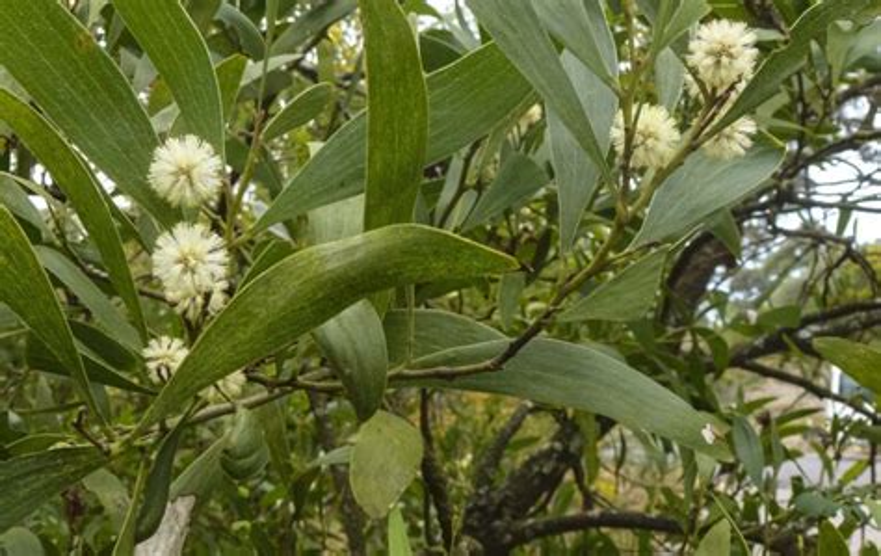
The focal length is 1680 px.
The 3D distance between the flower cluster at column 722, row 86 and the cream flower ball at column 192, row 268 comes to 8.0 cm.
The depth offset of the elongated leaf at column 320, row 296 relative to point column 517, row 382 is -4.7 cm.
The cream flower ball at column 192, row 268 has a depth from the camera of 23.0 cm.
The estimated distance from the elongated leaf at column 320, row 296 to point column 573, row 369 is 6.0 cm.
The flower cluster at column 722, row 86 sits 24.1 cm from the camera.
